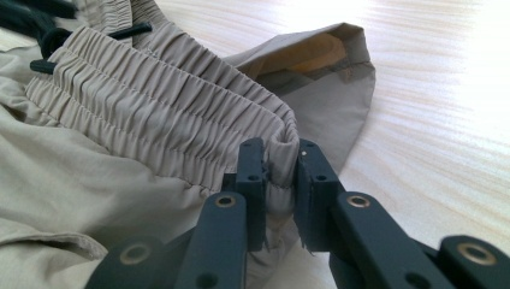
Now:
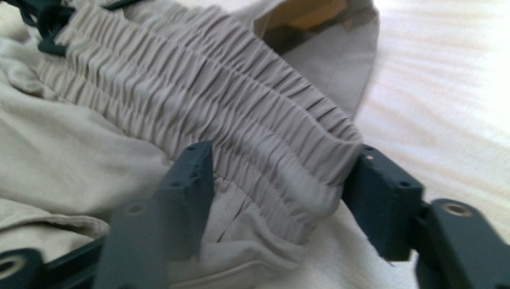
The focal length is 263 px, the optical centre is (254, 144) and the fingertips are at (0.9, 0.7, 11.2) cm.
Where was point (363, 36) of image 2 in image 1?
[359, 90]
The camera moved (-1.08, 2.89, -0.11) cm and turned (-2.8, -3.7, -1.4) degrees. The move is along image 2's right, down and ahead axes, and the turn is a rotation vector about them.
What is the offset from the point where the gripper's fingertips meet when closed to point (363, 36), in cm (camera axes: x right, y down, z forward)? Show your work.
In image 1: (359, 90)
Lens distortion: small
Without the rotation = (359, 90) rotated by (2.8, 3.7, 1.4) degrees = (382, 78)
Disparity in y = 78 − 36 = 42 px
Pixels from centre = 78 − 144 = -66 px
Depth = (focal length × move down − pixels from centre × move ahead) ÷ disparity = (263 × 2.89 − (-66) × (-0.11)) ÷ 42 = (760.07 − 7.26) ÷ 42 = 752.81 ÷ 42 = 17.9 cm
Right of the camera = (x − centre x) × depth ÷ focal length = (363 − 254) × 17.9 ÷ 263 = 7.4 cm
Down from the camera = (y − centre y) × depth ÷ focal length = (36 − 144) × 17.9 ÷ 263 = -7.4 cm
Offset = (right, down, depth) − fingertips = (7.4, -7.4, 17.9) − (0.9, 0.7, 11.2) = (6.5, -8.1, 6.7) cm
Between the fingers? no
